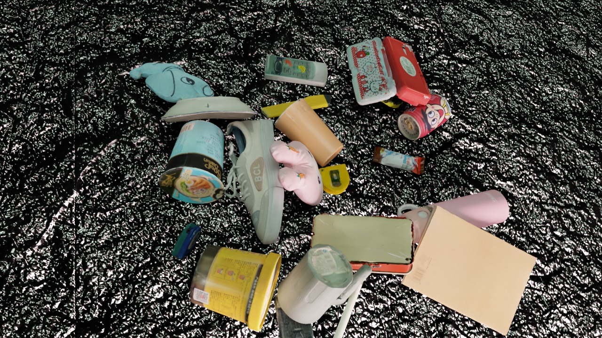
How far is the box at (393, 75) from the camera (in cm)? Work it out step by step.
Edges: (351, 74), (423, 74)
Real size ~ 15.2 cm
Apparent size = 423 - 351 = 72 px
Focal length ~ 430 px
Distance from the camera = focal length * real size / apparent size = 430 * 15.2 / 72 = 90.8 cm
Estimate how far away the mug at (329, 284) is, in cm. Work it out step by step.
Edges: (344, 254), (290, 318)
Real size ~ 13.0 cm
Apparent size = sqrt((344 - 290)**2 + (318 - 254)**2) = 84 px
Distance from the camera = focal length * real size / apparent size = 430 * 13.0 / 84 = 66.5 cm
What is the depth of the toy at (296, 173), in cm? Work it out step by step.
Edges: (293, 141), (311, 205)
Real size ~ 11.8 cm
Apparent size = sqrt((311 - 293)**2 + (205 - 141)**2) = 66 px
Distance from the camera = focal length * real size / apparent size = 430 * 11.8 / 66 = 76.9 cm
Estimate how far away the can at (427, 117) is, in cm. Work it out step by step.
Edges: (401, 132), (448, 103)
Real size ~ 11.6 cm
Apparent size = sqrt((448 - 401)**2 + (132 - 103)**2) = 55 px
Distance from the camera = focal length * real size / apparent size = 430 * 11.6 / 55 = 90.7 cm
